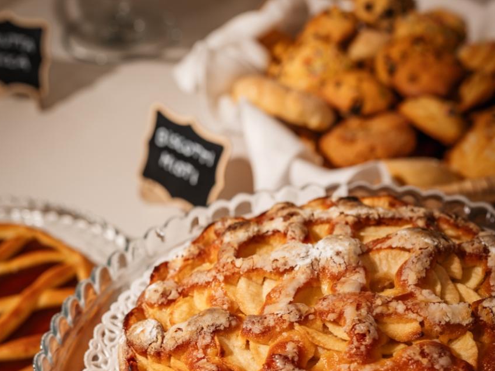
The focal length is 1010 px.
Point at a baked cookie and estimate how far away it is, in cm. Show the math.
Pixel: (285, 102)
Opposite edges: (234, 83), (333, 122)
Size in pixels = sqrt((333 - 234)^2 + (122 - 83)^2) = 106 px
Actual size: about 9.8 cm
Depth = focal length * actual size / size in pixels = 1010 * 9.8 / 106 = 93.4 cm
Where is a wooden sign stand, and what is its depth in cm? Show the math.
Pixel: (181, 161)
Opposite edges: (156, 103), (200, 204)
Size in pixels = sqrt((200 - 156)^2 + (204 - 103)^2) = 110 px
Actual size: about 9.8 cm
Depth = focal length * actual size / size in pixels = 1010 * 9.8 / 110 = 90.0 cm
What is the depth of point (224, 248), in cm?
68.2
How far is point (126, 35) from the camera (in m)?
1.162
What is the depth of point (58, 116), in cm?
105.6
